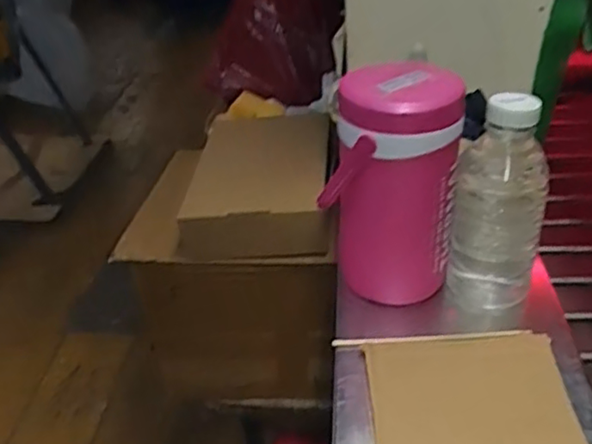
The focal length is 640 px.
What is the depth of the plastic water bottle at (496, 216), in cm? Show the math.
Edge pixels: (511, 92), (487, 314)
True size: about 23.3 cm
Size in the image = sqrt((511 - 487)^2 + (314 - 92)^2) = 223 px
Distance = focal length * true size / size in the image = 640 * 23.3 / 223 = 66.9 cm
